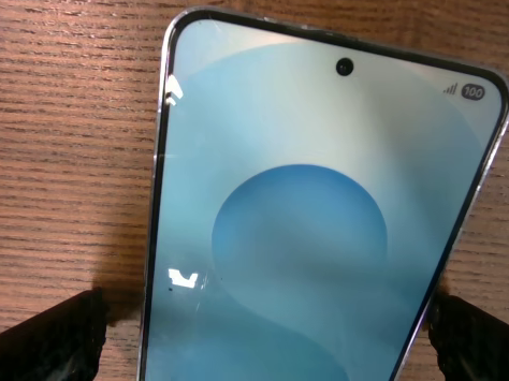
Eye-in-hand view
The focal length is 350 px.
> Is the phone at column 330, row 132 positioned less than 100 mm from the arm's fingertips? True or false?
true
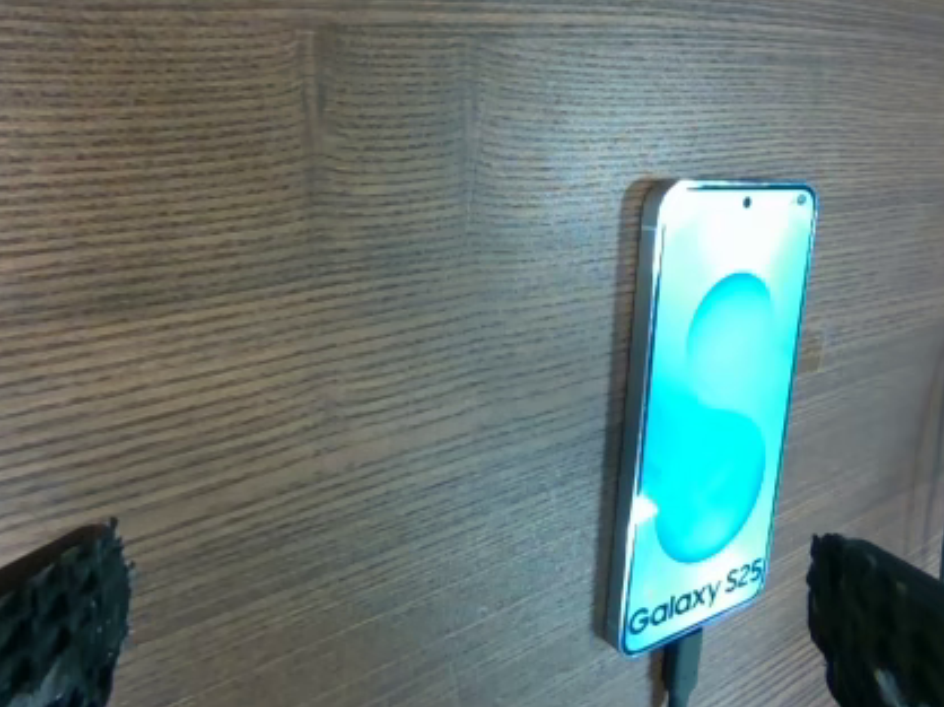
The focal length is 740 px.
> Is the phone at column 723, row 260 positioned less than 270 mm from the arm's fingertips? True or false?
true
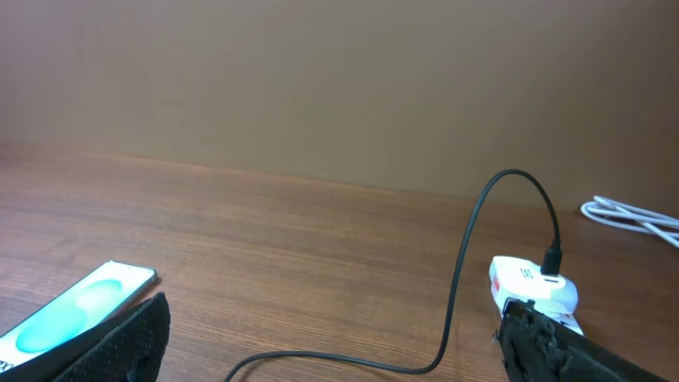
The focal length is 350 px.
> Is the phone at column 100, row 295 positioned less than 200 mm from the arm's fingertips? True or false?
false
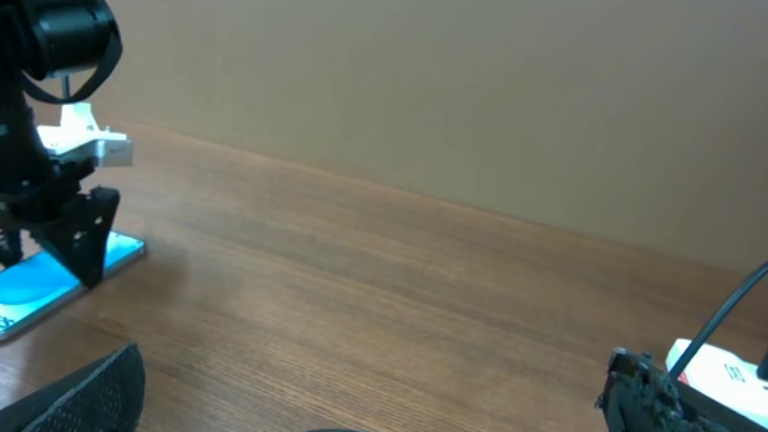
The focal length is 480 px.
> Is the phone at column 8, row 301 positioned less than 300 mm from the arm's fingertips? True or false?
false
